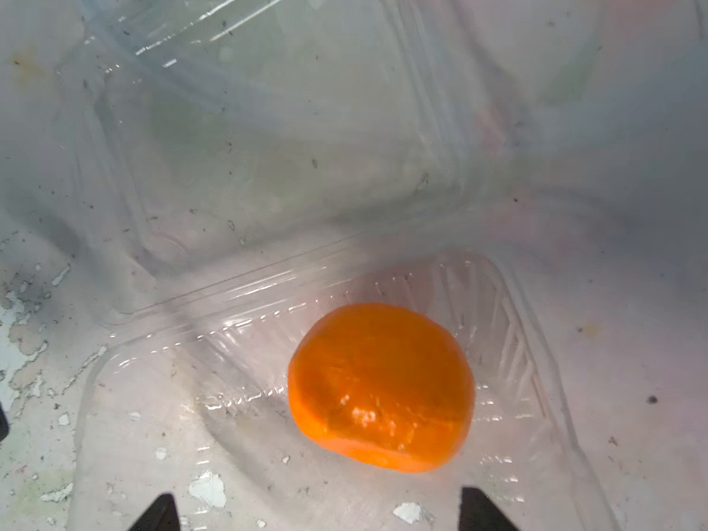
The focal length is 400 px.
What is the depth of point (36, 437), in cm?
23.7
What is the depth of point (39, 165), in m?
0.22
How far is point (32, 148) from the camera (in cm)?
22.3
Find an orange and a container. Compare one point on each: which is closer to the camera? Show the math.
Orange: at (380, 377), depth ≈ 12.5 cm
Container: at (277, 103), depth ≈ 18.6 cm
Compare the depths: 12.5 < 18.6
Answer: orange
